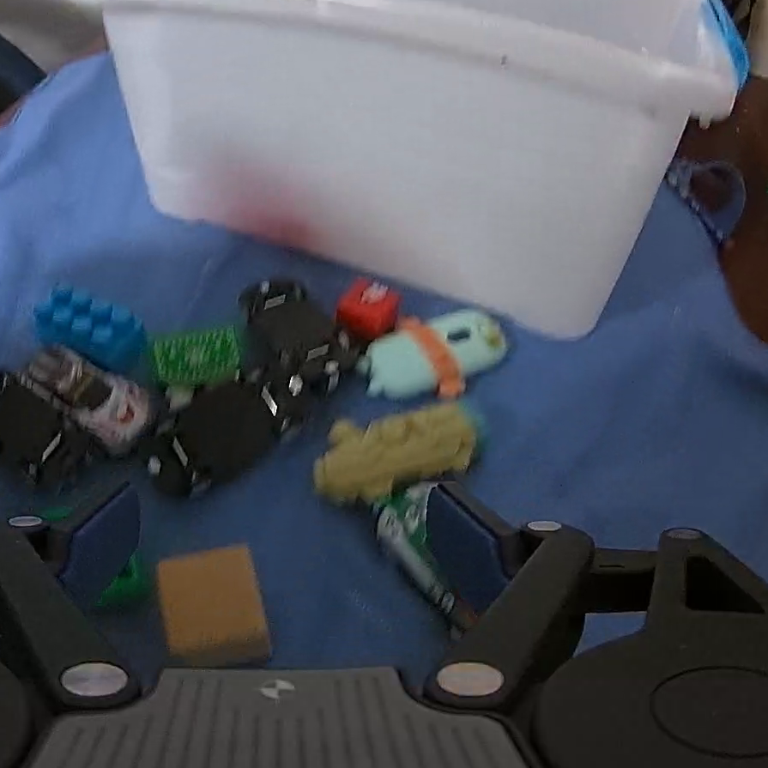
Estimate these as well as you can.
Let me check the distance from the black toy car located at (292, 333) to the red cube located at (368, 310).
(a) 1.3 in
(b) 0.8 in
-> a
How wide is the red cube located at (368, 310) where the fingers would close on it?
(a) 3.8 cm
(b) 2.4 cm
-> b
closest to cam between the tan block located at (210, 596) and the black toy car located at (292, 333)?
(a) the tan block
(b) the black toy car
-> a
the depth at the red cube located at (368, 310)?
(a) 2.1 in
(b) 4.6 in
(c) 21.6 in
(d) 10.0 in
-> d
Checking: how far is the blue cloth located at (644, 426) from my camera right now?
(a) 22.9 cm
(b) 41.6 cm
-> a
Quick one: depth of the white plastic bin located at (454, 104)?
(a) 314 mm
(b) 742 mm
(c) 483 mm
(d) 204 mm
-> d
